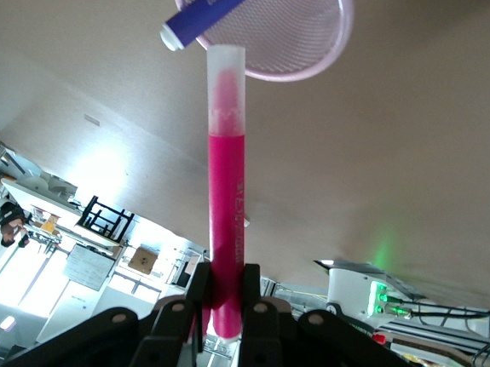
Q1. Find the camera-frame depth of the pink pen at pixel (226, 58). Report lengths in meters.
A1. The pink pen at pixel (226, 58) sits about 0.123 m away.

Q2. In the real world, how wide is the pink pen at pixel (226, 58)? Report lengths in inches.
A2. Roughly 0.6 in.

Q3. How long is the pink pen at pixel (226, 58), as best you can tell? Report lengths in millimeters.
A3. Best guess, 124 mm.

